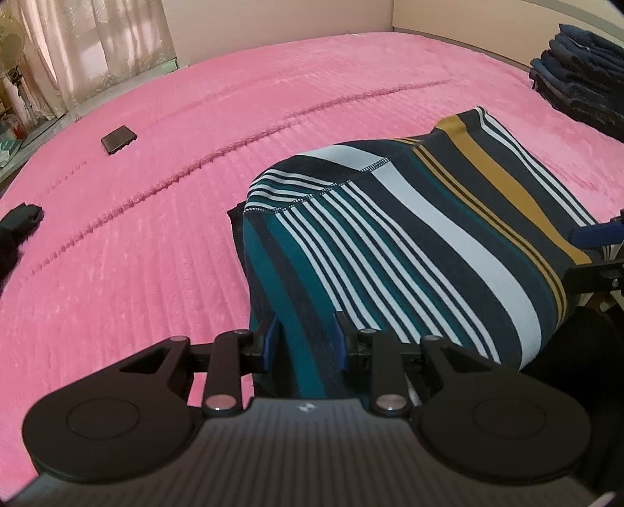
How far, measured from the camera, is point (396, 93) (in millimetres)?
493

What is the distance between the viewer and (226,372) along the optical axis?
7.5 centimetres

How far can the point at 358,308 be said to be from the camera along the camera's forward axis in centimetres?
14.4

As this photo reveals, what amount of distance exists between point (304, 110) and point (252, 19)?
1.102 m

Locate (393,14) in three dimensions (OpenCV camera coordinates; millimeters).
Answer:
(511, -1408, 1253)

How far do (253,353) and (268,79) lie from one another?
72.3cm

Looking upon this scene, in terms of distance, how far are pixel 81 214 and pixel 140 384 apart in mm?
450

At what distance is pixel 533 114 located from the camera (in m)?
0.440

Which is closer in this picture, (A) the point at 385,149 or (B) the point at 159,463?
(B) the point at 159,463

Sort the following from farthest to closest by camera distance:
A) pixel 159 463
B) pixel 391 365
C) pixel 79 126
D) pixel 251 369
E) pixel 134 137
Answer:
pixel 79 126, pixel 134 137, pixel 251 369, pixel 391 365, pixel 159 463

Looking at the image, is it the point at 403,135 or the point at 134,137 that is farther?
the point at 134,137

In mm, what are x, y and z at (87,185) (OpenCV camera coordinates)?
(-415, -126, 429)

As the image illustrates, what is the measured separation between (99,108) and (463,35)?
168.7 cm

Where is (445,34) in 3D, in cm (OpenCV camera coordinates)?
(67.6, -106.5, 101.7)

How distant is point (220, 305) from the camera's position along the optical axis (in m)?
0.228

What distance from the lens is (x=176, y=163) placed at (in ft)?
1.306

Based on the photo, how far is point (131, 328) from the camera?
222 millimetres

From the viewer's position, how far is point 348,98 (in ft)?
1.572

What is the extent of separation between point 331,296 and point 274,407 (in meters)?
0.094

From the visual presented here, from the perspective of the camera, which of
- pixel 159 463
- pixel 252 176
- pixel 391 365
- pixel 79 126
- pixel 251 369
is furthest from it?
pixel 79 126

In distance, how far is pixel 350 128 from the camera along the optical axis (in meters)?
0.396

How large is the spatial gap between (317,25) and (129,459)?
169.1cm

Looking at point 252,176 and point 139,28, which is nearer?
point 252,176
